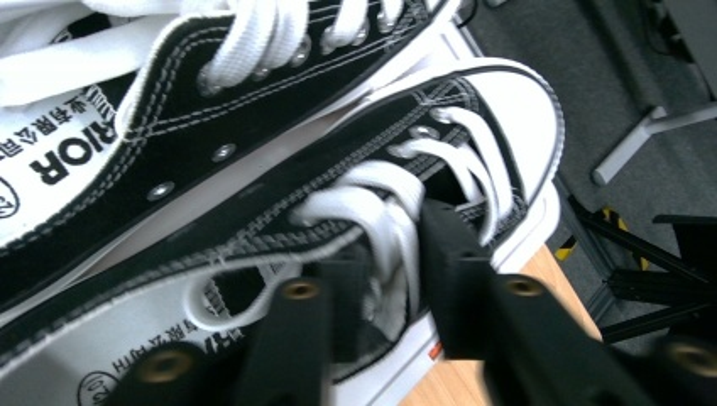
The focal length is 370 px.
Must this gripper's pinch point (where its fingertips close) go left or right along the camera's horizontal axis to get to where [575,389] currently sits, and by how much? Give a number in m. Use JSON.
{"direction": "right", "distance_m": 0.021}

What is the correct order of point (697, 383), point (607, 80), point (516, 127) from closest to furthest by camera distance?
1. point (697, 383)
2. point (516, 127)
3. point (607, 80)

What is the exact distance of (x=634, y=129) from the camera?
55.81 inches

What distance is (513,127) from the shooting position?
18.0 cm

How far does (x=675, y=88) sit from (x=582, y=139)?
24.61 inches

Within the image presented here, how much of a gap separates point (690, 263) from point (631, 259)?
0.203 metres

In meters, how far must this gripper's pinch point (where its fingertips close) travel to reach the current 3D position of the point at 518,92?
0.114

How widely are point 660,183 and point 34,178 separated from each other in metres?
1.888

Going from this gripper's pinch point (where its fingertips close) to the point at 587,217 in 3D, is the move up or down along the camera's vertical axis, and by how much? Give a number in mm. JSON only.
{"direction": "down", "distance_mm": 46}

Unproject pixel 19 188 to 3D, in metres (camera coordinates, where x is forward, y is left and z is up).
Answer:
(0.162, 0.150, 0.006)

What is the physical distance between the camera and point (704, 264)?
1118mm

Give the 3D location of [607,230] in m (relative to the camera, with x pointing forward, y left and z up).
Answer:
(1.276, -0.874, -0.099)

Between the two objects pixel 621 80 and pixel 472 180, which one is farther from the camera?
pixel 621 80

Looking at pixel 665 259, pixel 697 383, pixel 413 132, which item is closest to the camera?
pixel 697 383

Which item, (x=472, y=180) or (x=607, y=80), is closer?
(x=472, y=180)

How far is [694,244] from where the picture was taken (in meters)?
1.147

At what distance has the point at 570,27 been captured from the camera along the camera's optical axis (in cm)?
138.0

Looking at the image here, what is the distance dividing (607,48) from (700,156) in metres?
0.653

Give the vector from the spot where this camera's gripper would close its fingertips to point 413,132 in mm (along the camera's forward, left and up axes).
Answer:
(16, -11, 31)

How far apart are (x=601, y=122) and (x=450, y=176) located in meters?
1.572

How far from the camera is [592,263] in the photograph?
1.322 m

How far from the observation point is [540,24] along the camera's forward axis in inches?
52.32

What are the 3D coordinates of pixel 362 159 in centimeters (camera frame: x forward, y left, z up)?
(11.2, -0.1, 1.3)

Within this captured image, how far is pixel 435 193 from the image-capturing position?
0.119 m

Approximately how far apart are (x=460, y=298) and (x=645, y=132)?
176.4 cm

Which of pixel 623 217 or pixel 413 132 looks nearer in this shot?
pixel 413 132

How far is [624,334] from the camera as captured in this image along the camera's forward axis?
112.9 cm
